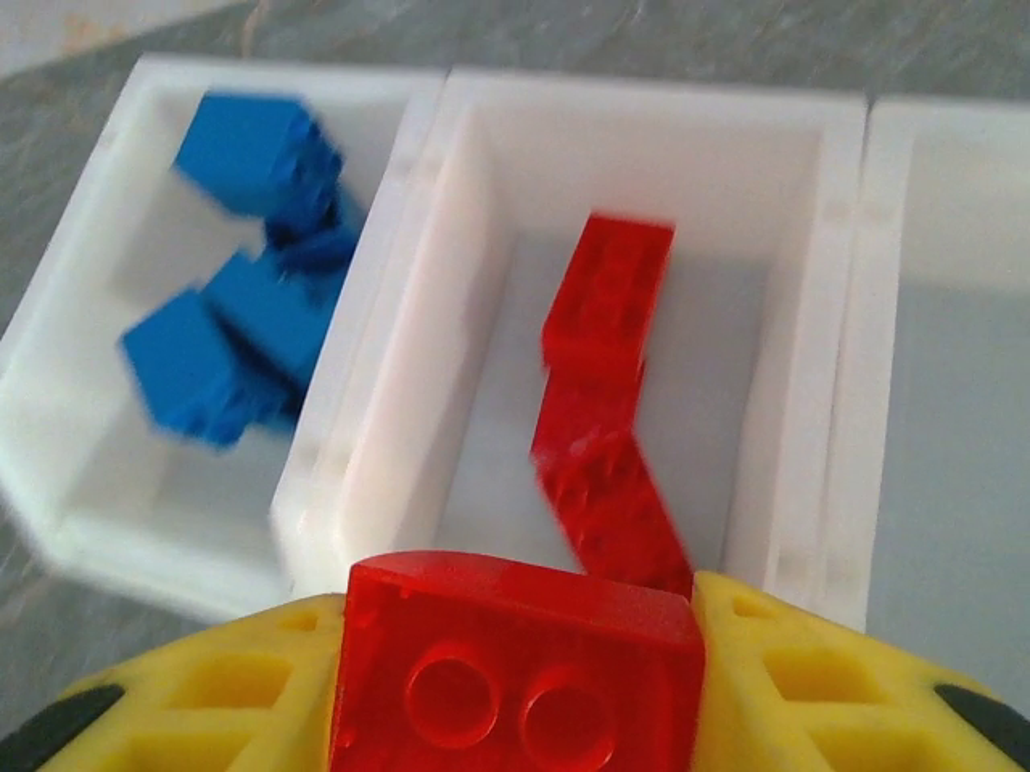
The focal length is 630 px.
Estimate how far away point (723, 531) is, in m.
0.212
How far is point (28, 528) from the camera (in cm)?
21.2
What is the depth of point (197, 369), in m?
0.195
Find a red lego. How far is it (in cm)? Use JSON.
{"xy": [485, 663], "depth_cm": 6.7}
